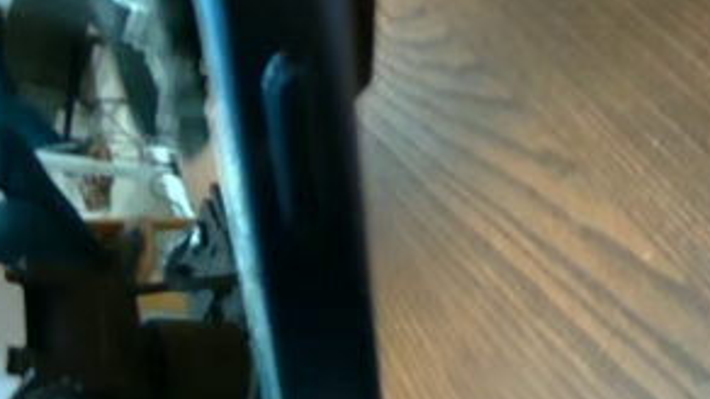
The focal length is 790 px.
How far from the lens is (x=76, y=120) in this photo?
3.549 metres

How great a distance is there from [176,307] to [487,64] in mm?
267

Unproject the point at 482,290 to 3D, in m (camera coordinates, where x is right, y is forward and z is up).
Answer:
(0.058, 0.356, -0.041)

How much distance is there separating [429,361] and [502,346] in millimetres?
49

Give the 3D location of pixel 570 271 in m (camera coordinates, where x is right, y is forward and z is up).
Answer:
(0.087, 0.317, -0.029)

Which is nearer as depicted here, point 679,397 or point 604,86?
point 679,397

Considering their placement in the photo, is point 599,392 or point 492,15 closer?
point 599,392

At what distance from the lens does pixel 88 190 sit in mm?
3124

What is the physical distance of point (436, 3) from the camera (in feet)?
1.353

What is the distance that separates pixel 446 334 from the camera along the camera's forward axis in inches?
14.65

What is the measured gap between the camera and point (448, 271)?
14.82 inches

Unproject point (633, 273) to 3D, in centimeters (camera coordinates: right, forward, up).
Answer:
(10.5, 29.2, -2.8)

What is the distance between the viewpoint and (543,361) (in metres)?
0.323

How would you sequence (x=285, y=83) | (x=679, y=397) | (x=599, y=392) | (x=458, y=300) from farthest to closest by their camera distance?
(x=458, y=300), (x=599, y=392), (x=679, y=397), (x=285, y=83)

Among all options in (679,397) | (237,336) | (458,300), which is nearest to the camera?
(679,397)

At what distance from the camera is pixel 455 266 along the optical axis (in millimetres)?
373

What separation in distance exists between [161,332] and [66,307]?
2.37 inches

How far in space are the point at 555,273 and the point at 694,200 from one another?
0.068 metres

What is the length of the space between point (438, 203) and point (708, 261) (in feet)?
0.484

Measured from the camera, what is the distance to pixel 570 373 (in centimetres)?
31.0

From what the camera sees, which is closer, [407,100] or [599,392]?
[599,392]

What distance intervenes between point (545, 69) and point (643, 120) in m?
0.059

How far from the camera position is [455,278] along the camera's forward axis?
372 mm
